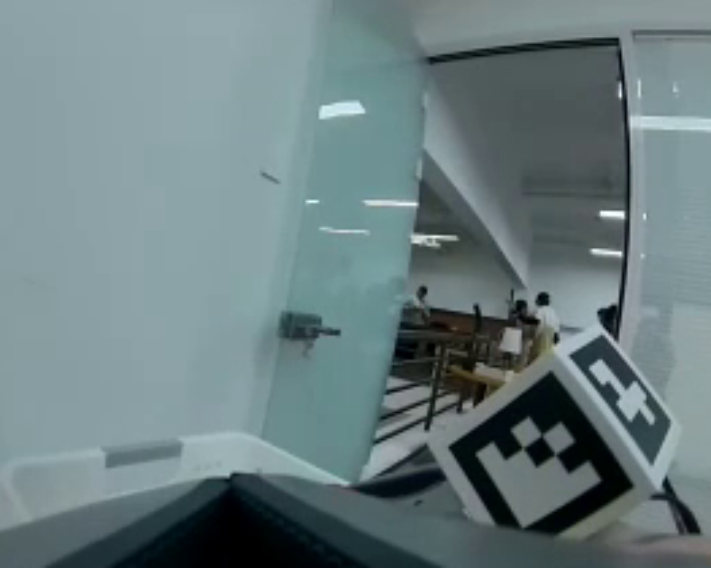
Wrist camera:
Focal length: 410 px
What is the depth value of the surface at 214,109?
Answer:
Estimated at 909 millimetres.
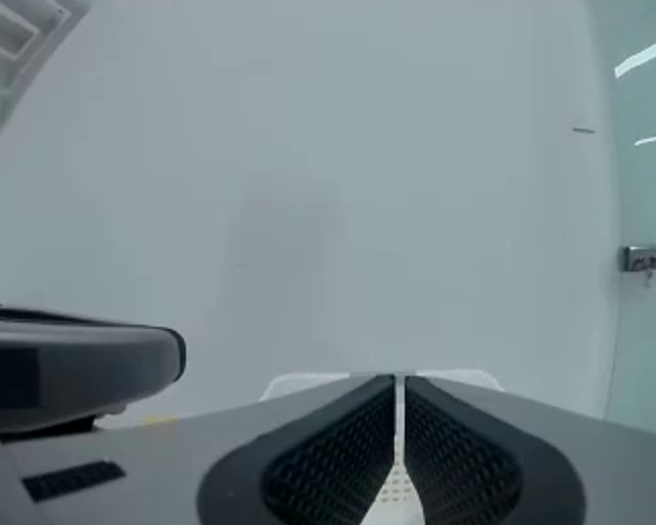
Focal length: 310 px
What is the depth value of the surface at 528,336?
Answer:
Estimated at 796 millimetres.
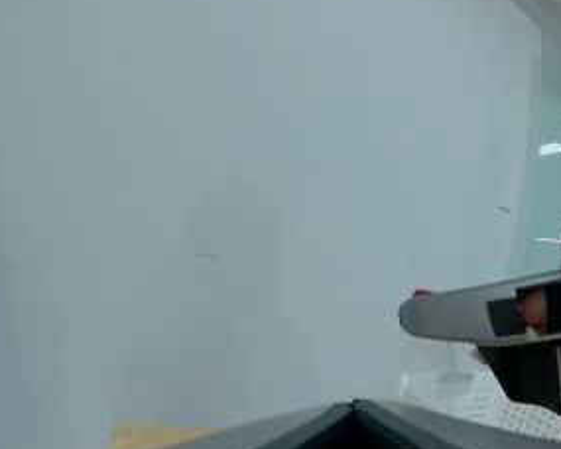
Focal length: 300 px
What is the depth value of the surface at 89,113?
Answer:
Estimated at 726 millimetres.
